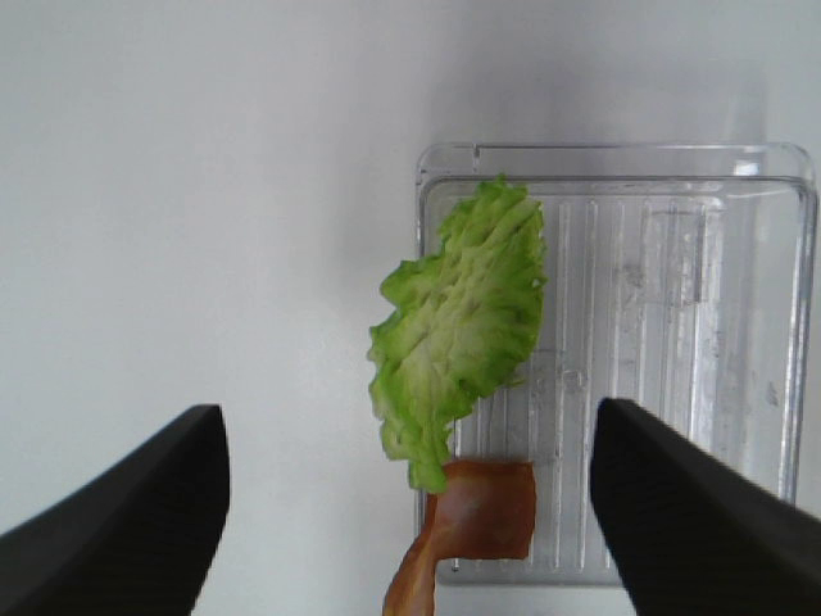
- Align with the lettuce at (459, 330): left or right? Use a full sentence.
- Measured against the claw, the lettuce at (459, 330) lies right.
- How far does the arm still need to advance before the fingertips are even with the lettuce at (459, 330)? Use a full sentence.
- For the fingertips to be even with the lettuce at (459, 330), the arm must advance 12.0 centimeters.
